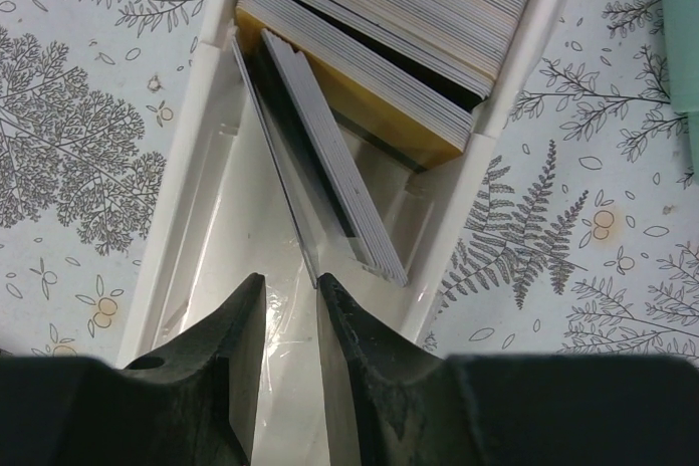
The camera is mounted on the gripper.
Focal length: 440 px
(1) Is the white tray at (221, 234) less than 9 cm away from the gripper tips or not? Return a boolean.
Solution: true
